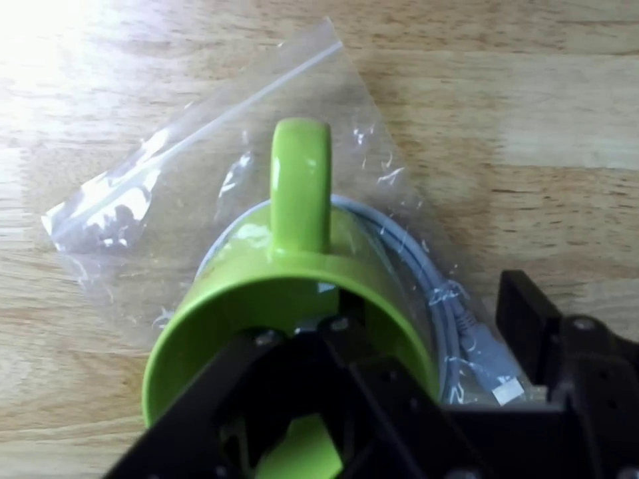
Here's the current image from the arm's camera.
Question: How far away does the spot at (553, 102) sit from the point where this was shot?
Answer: It's 21.9 cm away.

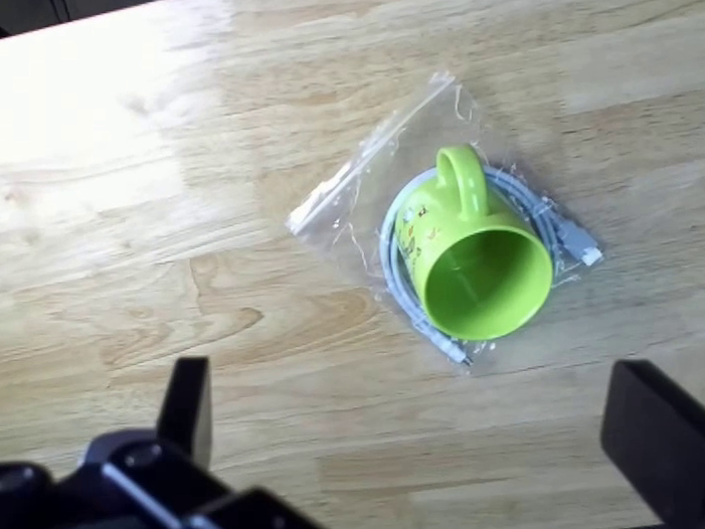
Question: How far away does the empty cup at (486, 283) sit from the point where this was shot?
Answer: It's 55.4 cm away.

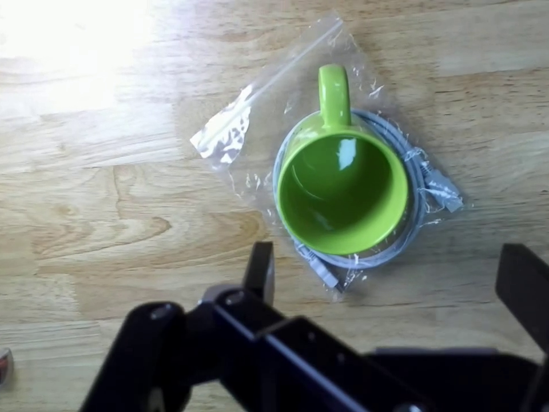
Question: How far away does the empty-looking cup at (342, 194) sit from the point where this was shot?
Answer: It's 36.0 cm away.

